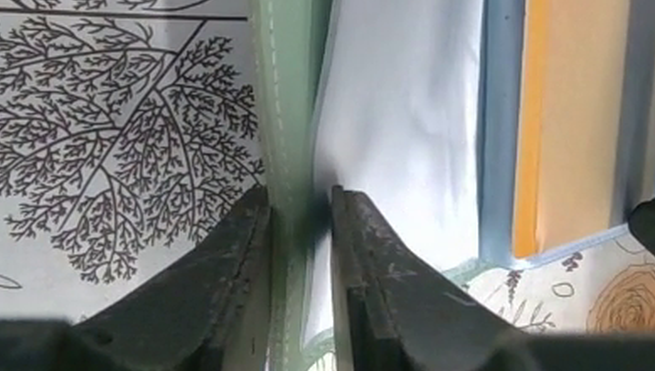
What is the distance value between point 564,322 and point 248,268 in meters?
0.156

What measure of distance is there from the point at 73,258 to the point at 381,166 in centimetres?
6.8

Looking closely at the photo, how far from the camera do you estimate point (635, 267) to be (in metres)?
0.234

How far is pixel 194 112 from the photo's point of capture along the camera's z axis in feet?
0.501

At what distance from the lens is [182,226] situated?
160 millimetres

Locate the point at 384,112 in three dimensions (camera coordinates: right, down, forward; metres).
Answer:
(0.012, -0.016, 0.156)

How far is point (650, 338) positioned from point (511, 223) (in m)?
0.155

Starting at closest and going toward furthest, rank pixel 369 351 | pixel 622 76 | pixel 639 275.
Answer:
pixel 369 351 → pixel 622 76 → pixel 639 275

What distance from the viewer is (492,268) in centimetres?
20.7

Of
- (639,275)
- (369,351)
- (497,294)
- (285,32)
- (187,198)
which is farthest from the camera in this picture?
(639,275)

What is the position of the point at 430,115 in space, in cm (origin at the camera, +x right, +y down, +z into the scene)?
(2.3, -1.6, 16.4)

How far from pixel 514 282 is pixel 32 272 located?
0.130 m

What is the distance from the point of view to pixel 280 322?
0.154 metres

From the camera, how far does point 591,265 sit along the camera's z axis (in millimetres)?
225

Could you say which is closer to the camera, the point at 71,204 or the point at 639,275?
the point at 71,204

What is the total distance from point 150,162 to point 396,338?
9.2cm

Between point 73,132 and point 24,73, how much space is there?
0.049ft

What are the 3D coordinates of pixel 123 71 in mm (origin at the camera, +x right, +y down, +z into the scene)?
(-41, -23, 144)

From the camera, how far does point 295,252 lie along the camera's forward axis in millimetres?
152

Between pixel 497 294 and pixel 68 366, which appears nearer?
pixel 68 366

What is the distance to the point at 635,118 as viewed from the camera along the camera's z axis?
0.197m

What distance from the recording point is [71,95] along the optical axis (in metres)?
0.141
